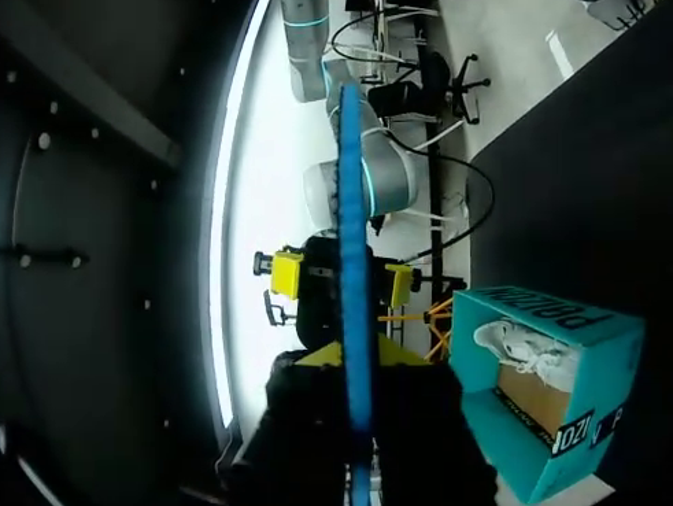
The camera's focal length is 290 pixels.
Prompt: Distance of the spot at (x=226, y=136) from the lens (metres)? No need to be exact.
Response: 2.88 metres

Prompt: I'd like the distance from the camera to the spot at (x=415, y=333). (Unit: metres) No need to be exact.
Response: 3.05 metres

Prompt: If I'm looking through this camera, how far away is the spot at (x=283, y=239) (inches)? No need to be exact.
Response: 125 inches

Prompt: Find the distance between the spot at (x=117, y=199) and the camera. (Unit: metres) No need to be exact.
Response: 2.28 metres

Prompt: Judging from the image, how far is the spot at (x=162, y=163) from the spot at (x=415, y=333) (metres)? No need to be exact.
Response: 3.41 metres

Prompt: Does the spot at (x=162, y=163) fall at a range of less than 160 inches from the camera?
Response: yes

